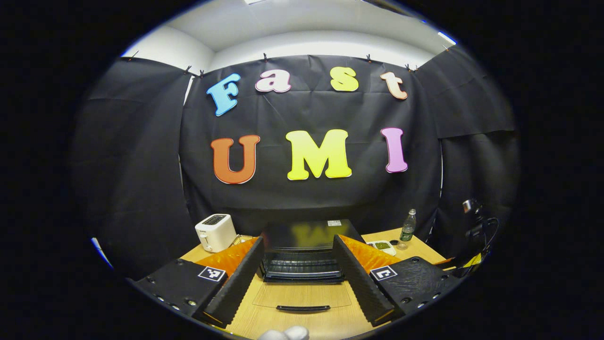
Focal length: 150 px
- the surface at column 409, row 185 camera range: 29 inches.
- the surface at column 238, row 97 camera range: 31 inches.
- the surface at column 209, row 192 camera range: 31 inches.
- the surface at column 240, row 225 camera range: 31 inches.
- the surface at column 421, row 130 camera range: 28 inches.
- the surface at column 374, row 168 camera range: 29 inches.
